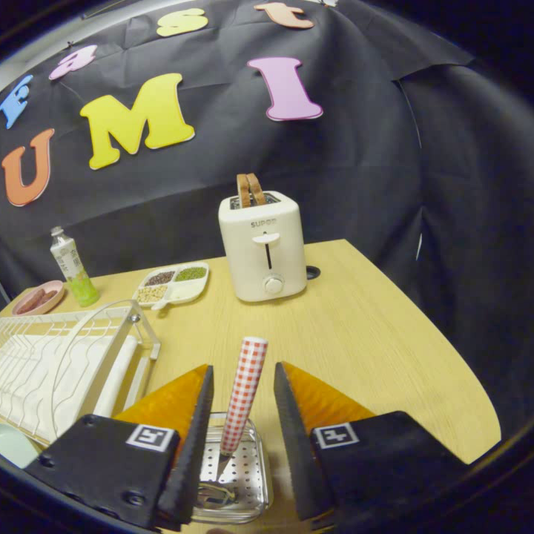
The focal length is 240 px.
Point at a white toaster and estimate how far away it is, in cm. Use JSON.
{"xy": [263, 242], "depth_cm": 31.6}
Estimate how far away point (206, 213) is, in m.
0.664
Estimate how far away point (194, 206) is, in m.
0.654
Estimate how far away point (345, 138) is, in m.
0.546
